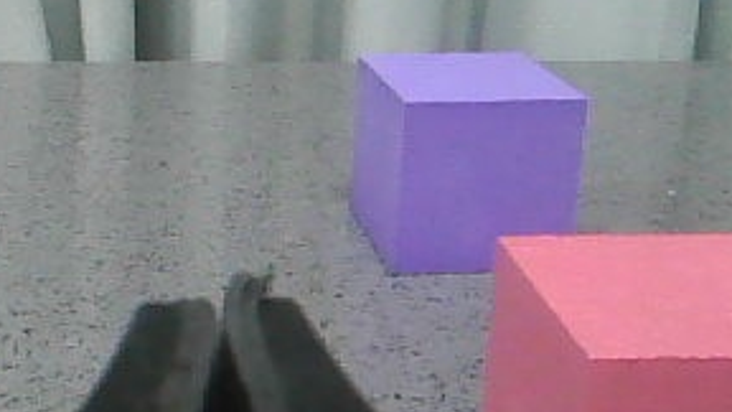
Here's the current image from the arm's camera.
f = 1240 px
Prompt: How wide must the gripper open to fit around the purple cube? Measure in meters.
Response: roughly 0.079 meters

